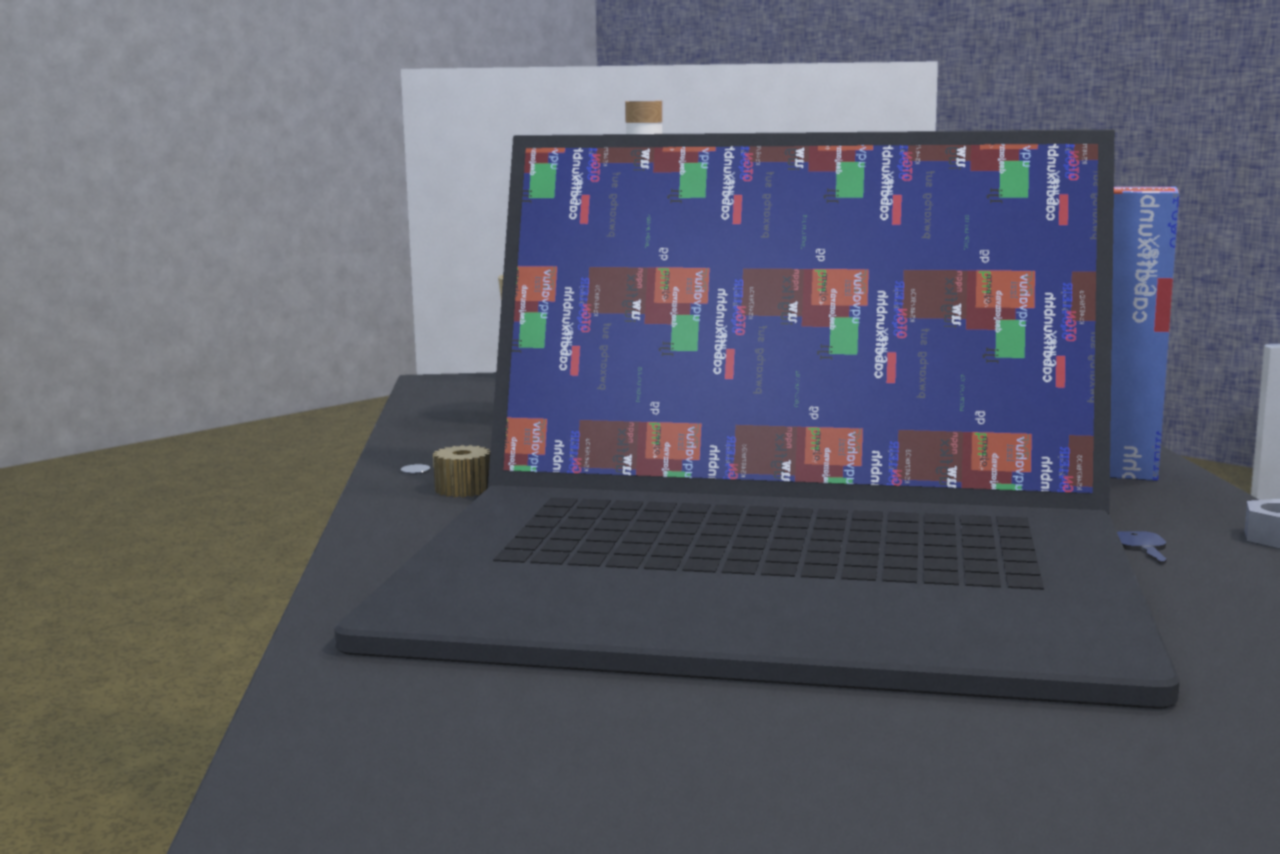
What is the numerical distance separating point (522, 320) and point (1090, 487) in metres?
0.339

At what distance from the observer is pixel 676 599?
2.087ft

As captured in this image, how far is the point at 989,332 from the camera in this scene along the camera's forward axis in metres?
0.785

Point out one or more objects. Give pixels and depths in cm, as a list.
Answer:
- key [1144, 543]: 73.3 cm
- gear [461, 471]: 84.3 cm

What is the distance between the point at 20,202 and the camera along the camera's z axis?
4052 millimetres

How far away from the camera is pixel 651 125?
111.0cm

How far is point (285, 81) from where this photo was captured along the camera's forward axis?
15.036ft

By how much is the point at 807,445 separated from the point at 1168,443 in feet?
11.814

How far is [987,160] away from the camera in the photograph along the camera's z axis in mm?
798

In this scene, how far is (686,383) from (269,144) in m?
4.064

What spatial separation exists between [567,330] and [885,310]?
18.7 cm

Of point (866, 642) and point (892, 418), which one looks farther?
point (892, 418)

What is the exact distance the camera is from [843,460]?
790 mm

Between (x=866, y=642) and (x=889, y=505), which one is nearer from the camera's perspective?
(x=866, y=642)

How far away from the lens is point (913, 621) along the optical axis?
60.5cm

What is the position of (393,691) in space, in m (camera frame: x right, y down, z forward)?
(-0.101, 0.108, 0.571)

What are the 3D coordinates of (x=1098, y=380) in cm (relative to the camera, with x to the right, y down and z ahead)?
(25.3, -2.6, 77.0)

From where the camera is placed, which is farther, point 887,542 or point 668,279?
point 668,279
